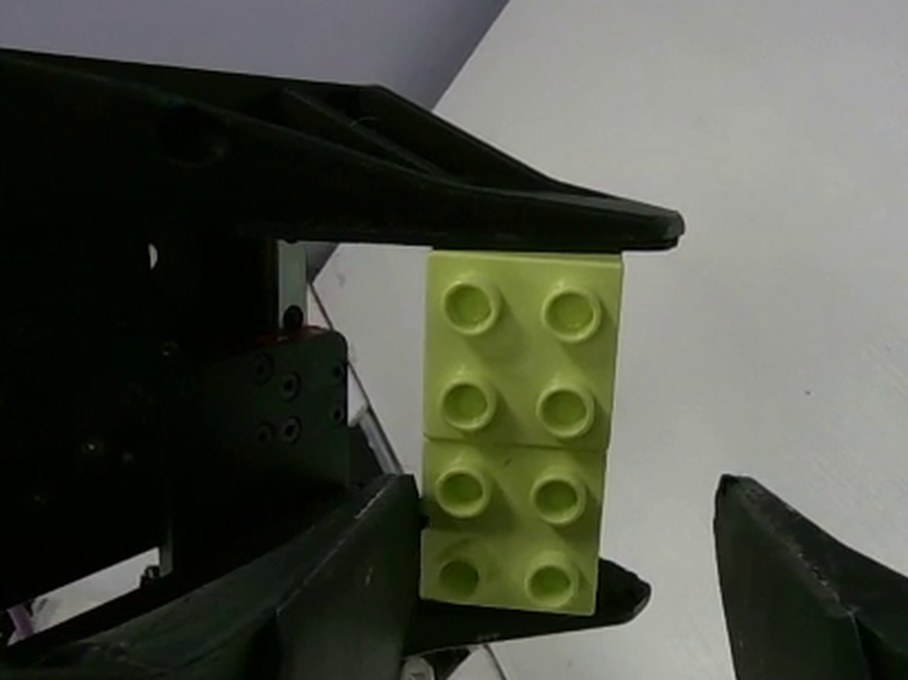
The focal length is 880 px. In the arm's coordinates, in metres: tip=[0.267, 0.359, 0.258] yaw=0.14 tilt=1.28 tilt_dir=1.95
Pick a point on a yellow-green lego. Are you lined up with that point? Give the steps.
Yellow-green lego: at (514, 512)
Where the gripper would land if it went straight down: (563, 492)
Offset right in the picture: about -0.007 m
Offset up in the picture: about -0.003 m
Picture right, in the arm's axes = (cos(yaw), sin(yaw)) = (cos(0.14), sin(0.14)) = (0.990, 0.140)
Picture up, in the arm's axes = (-sin(yaw), cos(yaw)) = (-0.140, 0.990)
Move = offset right * picture right + offset up * picture up = -0.007 * (0.990, 0.140) + (-0.003) * (-0.140, 0.990) = (-0.007, -0.004) m
New position = tip + move = (0.267, 0.359) + (-0.007, -0.004) = (0.260, 0.355) m
Distance to move = sqrt((-0.007)^2 + (-0.004)^2) = 0.008 m
Lined up (within 0.02 m)? 0.008 < 0.02, so yes
